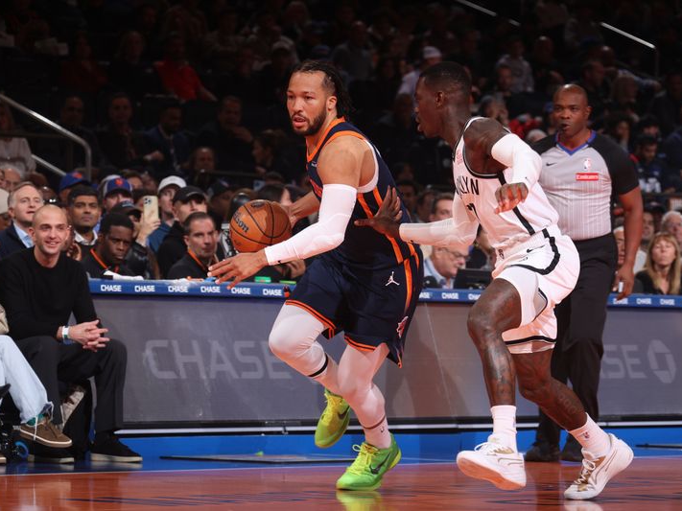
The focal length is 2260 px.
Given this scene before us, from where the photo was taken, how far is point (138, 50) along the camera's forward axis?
1136 inches

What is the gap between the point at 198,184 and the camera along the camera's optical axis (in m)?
25.2

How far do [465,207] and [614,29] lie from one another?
3107cm

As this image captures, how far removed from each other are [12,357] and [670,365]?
23.8 feet

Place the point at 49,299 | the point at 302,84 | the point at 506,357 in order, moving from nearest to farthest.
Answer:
the point at 506,357, the point at 302,84, the point at 49,299

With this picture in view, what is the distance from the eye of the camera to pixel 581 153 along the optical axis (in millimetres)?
15640

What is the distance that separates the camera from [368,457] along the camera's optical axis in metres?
12.2

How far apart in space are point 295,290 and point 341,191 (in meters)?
1.15

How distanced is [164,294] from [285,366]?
1.20 metres

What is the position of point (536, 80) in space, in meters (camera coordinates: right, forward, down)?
(3.18, 36.77, -2.85)

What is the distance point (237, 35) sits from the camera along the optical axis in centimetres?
3203

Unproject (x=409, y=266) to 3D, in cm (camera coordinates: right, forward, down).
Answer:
(38, 1255, 6)

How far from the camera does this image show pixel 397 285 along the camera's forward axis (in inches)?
487

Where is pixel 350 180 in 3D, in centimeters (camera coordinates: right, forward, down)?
(5, 1153, -38)

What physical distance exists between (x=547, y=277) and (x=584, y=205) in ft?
15.1

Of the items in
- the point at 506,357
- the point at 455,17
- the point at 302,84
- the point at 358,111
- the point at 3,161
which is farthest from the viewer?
the point at 455,17

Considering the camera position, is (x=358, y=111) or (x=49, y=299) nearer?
(x=49, y=299)

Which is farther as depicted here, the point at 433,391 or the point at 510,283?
the point at 433,391

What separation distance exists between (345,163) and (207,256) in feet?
21.3

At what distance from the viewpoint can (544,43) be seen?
37304 millimetres

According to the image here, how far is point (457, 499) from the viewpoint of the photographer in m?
10.6

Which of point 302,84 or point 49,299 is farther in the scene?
point 49,299

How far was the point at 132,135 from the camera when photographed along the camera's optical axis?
26.6m
